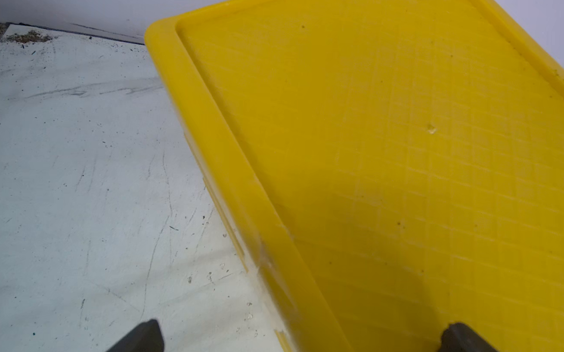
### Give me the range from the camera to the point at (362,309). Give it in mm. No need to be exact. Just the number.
96

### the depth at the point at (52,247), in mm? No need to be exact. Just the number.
310

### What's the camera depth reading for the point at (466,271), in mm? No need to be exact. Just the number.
102

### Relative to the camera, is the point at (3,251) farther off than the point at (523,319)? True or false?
True.

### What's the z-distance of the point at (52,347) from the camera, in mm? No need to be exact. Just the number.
277

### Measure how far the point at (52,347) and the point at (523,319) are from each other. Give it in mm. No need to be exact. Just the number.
355

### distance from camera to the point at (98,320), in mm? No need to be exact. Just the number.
287

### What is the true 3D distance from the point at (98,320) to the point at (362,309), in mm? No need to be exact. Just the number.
288

